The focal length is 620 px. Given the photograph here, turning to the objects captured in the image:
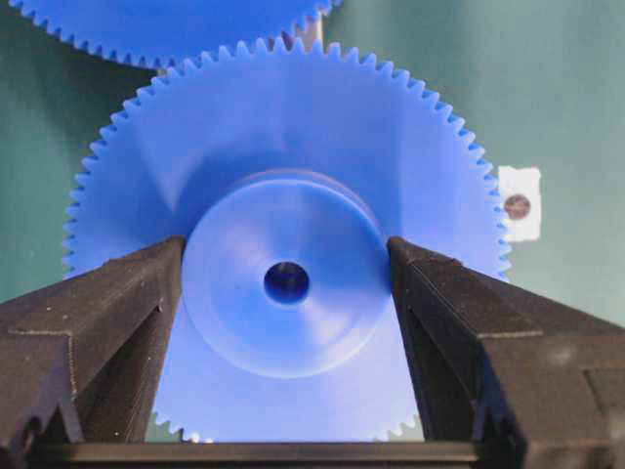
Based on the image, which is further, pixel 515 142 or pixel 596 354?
pixel 515 142

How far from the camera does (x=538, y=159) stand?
233 millimetres

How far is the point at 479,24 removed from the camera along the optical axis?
0.222m

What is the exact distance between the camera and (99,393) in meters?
0.127

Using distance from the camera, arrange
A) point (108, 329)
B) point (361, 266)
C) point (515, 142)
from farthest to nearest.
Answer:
point (515, 142), point (361, 266), point (108, 329)

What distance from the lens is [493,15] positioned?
22.0 centimetres

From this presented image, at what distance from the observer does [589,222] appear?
0.777ft

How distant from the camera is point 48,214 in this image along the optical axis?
0.251 metres

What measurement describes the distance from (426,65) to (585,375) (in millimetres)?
157

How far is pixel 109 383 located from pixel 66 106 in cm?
14.7

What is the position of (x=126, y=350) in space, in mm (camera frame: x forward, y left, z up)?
(135, 38, -26)

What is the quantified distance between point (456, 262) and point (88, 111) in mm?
165

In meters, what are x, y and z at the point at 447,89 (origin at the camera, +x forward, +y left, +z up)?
(0.226, -0.053, 0.051)

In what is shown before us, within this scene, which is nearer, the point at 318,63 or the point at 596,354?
the point at 596,354

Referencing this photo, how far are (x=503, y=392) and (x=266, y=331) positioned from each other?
0.271ft

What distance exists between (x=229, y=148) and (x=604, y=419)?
0.112 metres

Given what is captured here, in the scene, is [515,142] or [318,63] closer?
[318,63]

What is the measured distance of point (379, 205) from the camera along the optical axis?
6.69 inches

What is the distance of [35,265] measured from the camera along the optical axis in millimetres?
256

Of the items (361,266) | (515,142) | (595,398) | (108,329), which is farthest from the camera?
(515,142)

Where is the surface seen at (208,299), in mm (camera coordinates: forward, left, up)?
(161, 24, -18)

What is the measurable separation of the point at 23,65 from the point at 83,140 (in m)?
0.035

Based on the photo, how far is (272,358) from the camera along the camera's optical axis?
0.165m
